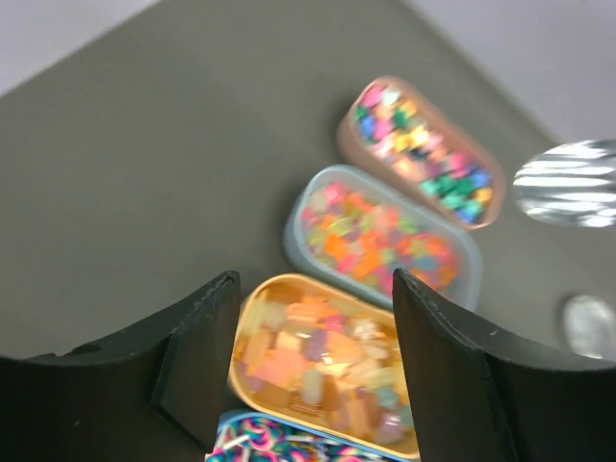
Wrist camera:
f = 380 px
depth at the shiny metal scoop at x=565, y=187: 25.7 cm
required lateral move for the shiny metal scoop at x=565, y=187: right
